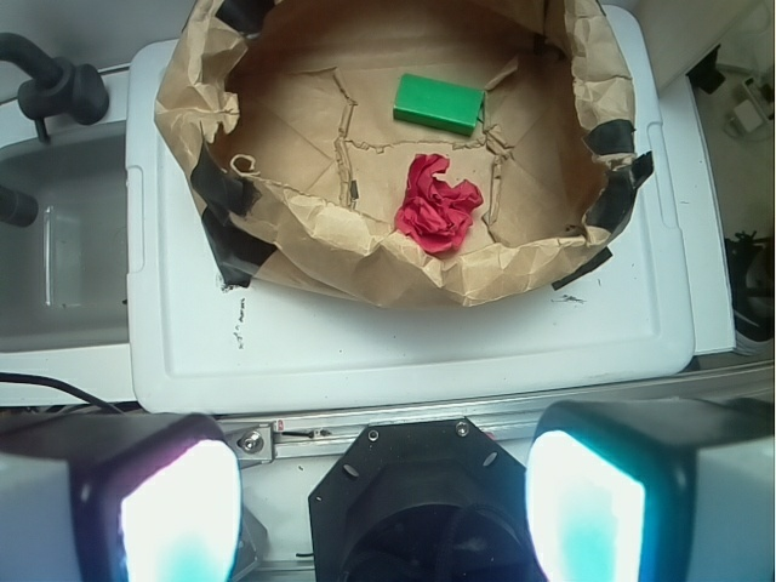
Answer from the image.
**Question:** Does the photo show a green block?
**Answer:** Yes.

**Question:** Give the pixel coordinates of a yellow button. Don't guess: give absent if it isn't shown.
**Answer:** absent

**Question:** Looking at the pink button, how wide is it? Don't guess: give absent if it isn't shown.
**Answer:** absent

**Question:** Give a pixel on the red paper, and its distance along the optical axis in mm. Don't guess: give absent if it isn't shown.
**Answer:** 439,206, 268 mm

